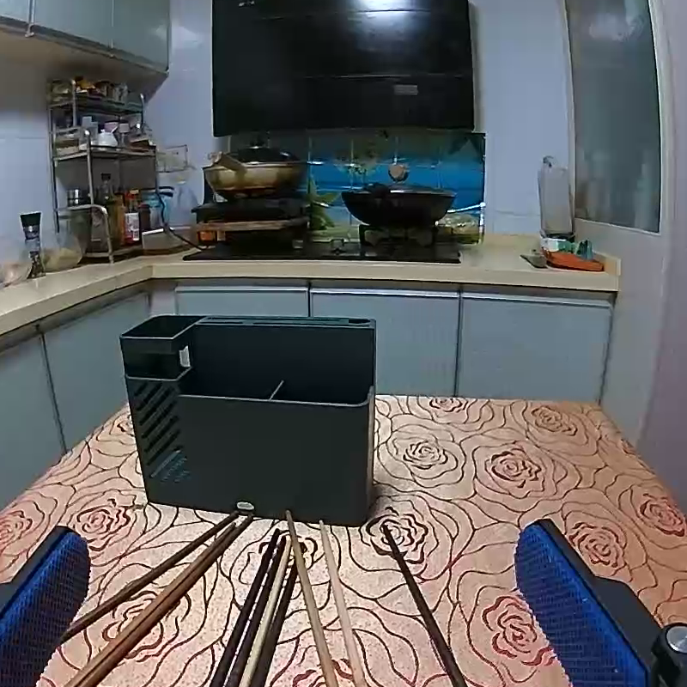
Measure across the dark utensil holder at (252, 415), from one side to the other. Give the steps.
Actual size ≈ 17.1 cm
Edge pixels: (244, 511), (248, 317)
Size in the image = √((248 - 244)² + (511 - 317)²) = 194 px
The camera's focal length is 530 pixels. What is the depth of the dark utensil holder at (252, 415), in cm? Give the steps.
Distance from the camera = focal length × actual size / size in the image = 530 × 17.1 / 194 = 46.7 cm
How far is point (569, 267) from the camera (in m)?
1.174
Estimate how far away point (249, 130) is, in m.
1.603
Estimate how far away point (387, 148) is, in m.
1.629
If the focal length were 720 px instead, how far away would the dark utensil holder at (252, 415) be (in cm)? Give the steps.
Distance from the camera = focal length × actual size / size in the image = 720 × 17.1 / 194 = 63.5 cm
